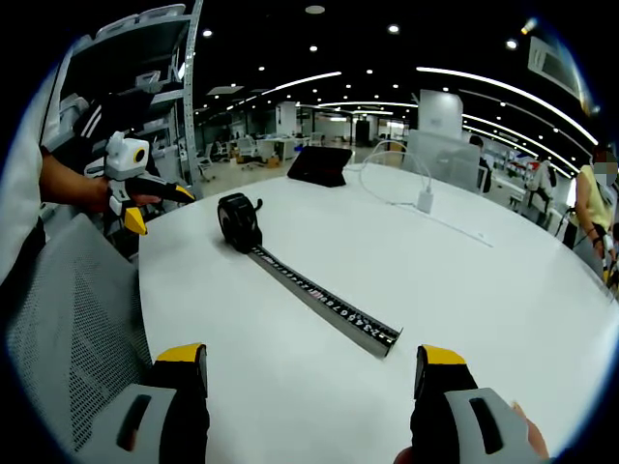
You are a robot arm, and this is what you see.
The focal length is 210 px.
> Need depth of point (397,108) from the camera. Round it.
approximately 4.40 m
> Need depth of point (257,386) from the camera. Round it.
approximately 0.14 m
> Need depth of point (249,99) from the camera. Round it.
approximately 4.57 m
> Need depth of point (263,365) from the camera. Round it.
approximately 0.16 m
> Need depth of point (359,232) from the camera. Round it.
approximately 0.36 m
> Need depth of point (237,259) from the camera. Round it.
approximately 0.30 m
